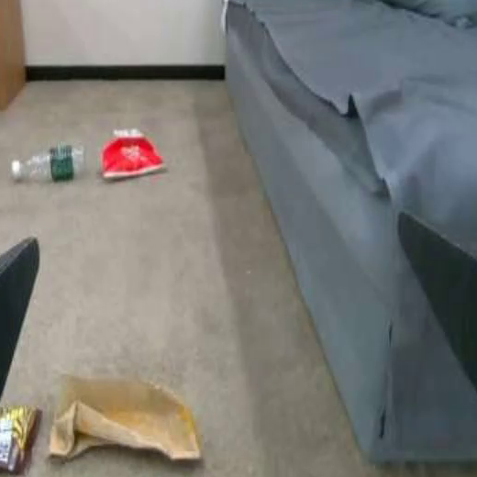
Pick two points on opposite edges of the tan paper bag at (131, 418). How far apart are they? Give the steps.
Real span ≈ 16.4 cm
Opposite edges: (55, 417), (193, 419)
Apparent span = sqrt((193 - 55)^2 + (419 - 417)^2) = 138 px
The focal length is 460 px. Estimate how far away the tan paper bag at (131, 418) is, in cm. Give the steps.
Depth = focal length * real span / apparent span = 460 * 16.4 / 138 = 54.7 cm
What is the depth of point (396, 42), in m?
0.810
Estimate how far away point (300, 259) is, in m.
0.765
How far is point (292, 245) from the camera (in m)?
0.829
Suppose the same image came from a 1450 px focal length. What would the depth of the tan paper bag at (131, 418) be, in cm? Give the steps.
Depth = focal length * real span / apparent span = 1450 * 16.4 / 138 = 172.3 cm
